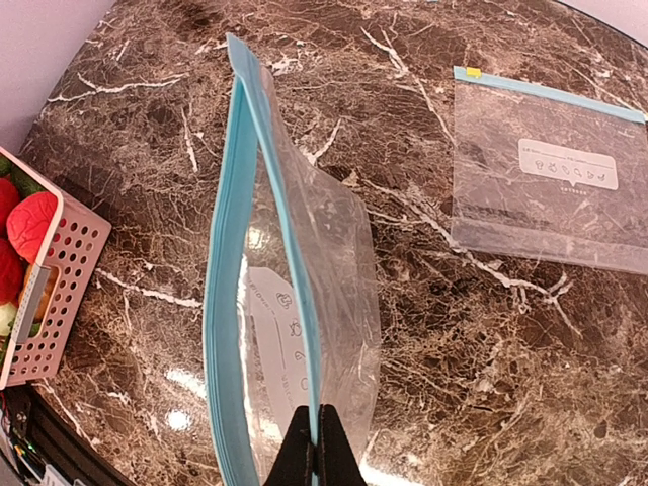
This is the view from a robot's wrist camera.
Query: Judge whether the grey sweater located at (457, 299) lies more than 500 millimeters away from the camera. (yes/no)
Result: Not in view.
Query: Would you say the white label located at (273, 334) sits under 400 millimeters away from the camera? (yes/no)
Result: Yes.
